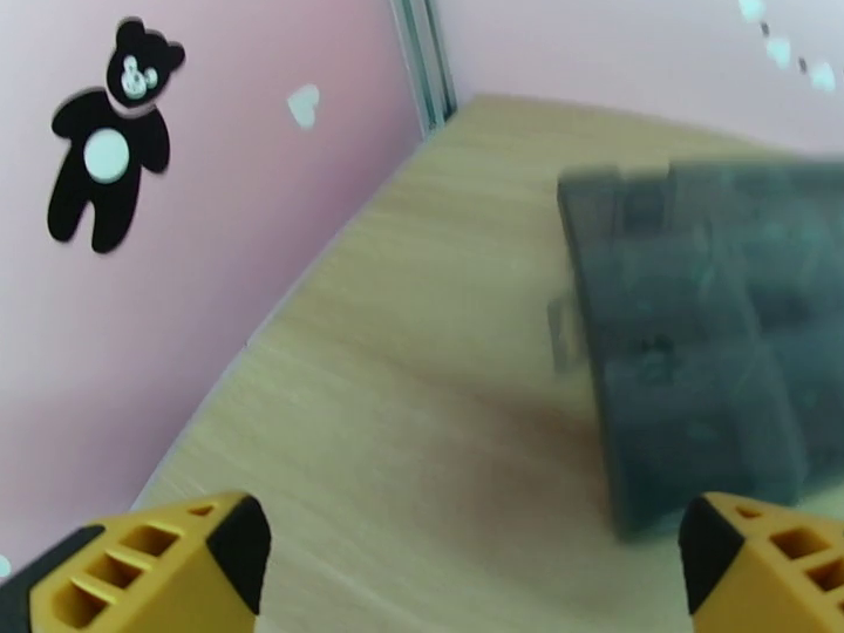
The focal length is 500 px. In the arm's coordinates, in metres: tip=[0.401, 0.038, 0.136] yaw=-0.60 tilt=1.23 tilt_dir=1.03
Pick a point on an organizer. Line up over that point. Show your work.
Organizer: pixel (747, 342)
Where the gripper would land: (517, 595)
Offset right in the picture ≈ 0.107 m
Offset up in the picture ≈ 0.081 m
Picture right, in the arm's axes = (cos(yaw), sin(yaw)) = (cos(-0.60), sin(-0.60)) = (0.825, -0.565)
Picture up, in the arm's axes = (-sin(yaw), cos(yaw)) = (0.565, 0.825)
Move = offset right × picture right + offset up × picture up = 0.107 × (0.825, -0.565) + 0.081 × (0.565, 0.825) = (0.134, 0.006) m
New position = tip + move = (0.401, 0.038) + (0.134, 0.006) = (0.535, 0.044) m
Length of the move = √(0.134² + 0.006²) = 0.134 m
Lined up before moving (within 0.02 m)? 0.134 ≥ 0.02, so no
